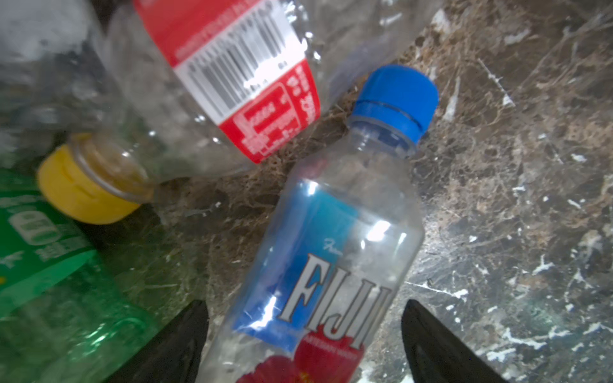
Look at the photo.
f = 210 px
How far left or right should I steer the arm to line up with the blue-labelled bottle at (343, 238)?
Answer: right by 1.4 cm
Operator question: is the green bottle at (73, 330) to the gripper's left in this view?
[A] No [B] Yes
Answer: [B]
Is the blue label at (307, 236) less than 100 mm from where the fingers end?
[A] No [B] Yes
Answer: [B]
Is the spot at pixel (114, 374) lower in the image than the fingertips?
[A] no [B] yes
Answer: [B]
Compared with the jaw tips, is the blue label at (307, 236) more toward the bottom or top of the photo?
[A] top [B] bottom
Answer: [A]
